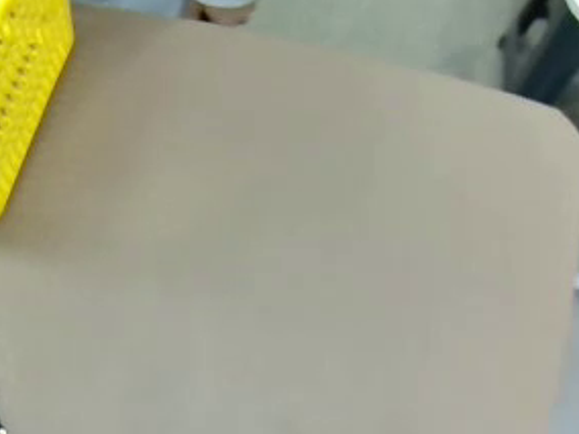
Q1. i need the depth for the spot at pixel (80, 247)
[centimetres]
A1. I'd say 56.6 centimetres.

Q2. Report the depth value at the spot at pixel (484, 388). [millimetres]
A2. That's 531 millimetres.

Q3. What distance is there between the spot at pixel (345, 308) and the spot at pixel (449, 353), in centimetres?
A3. Roughly 8.5 centimetres.

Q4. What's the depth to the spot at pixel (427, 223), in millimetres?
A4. 578 millimetres, roughly.

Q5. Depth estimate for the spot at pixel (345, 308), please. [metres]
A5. Approximately 0.552 metres.

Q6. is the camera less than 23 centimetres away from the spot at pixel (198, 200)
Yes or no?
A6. no

